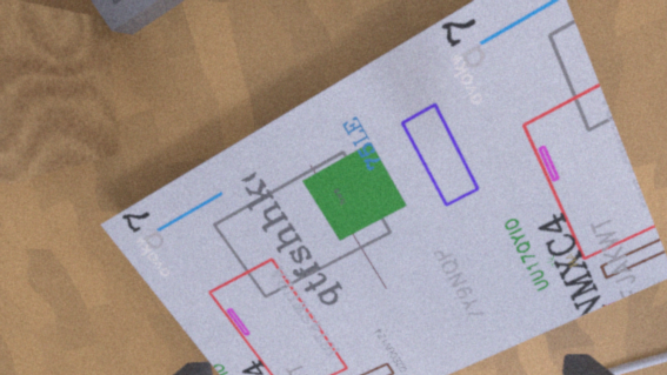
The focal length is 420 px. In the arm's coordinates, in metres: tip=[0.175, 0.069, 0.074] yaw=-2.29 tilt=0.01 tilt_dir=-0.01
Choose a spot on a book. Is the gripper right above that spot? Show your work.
Book: at (404, 220)
Going straight down, the gripper lands at: (386, 252)
Error right in the image ~ 0.009 m
Error up in the image ~ 0.016 m
Image right, in the arm's axes = (cos(yaw), sin(yaw)) = (cos(-2.29), sin(-2.29)) = (-0.659, -0.752)
Image up, in the arm's axes = (-sin(yaw), cos(yaw)) = (0.752, -0.659)
Move = error right * image right + error up * image up = 0.009 * (-0.659, -0.752) + 0.016 * (0.752, -0.659) = (0.006, -0.017) m
New position = tip + move = (0.175, 0.069) + (0.006, -0.017) = (0.181, 0.052) m
Length of the move = sqrt(0.006**2 + (-0.017)**2) = 0.018 m
Lined up (within 0.02 m)? 0.018 < 0.02, so yes
